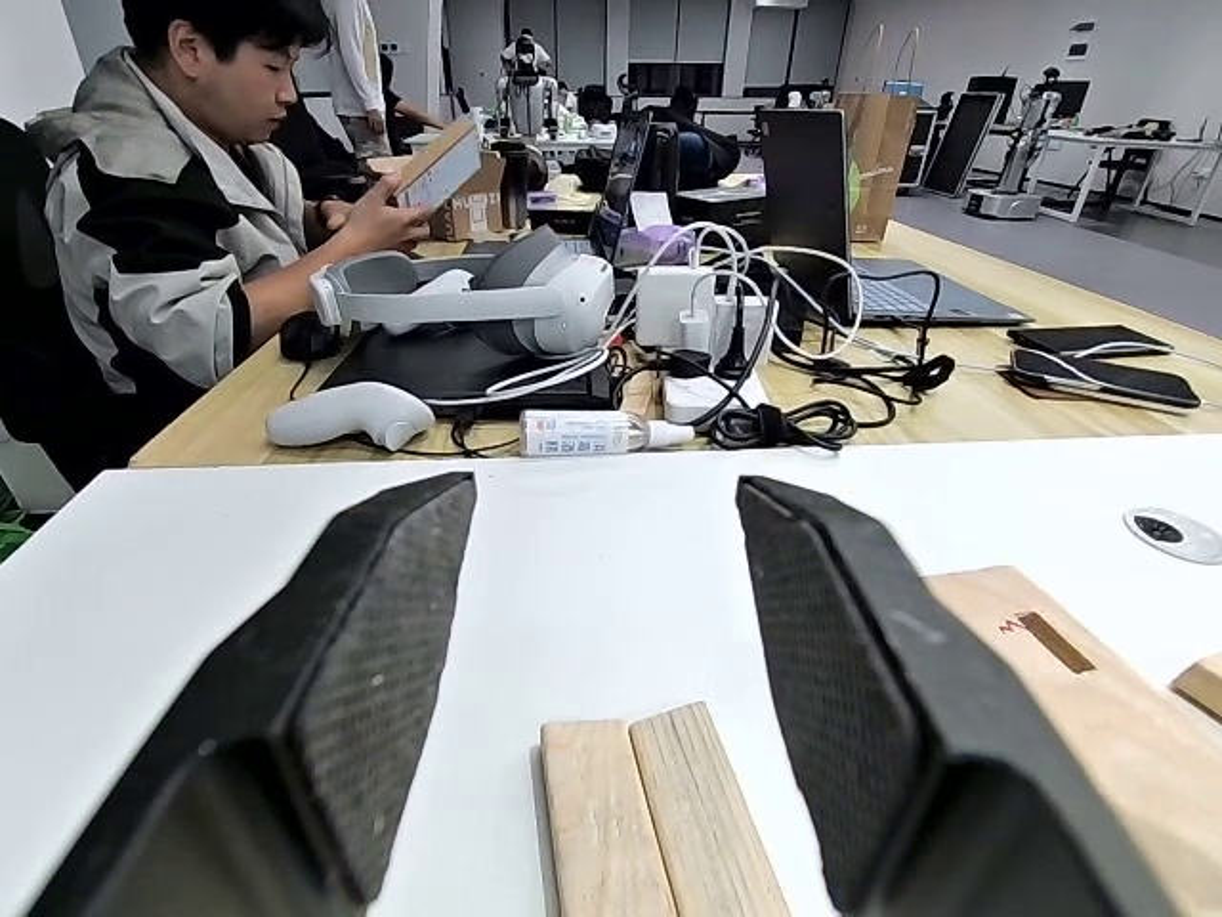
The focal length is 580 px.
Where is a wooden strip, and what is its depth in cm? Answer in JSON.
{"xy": [718, 868], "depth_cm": 19.6}
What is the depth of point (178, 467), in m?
0.456
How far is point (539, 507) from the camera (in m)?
0.402
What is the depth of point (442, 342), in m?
0.605
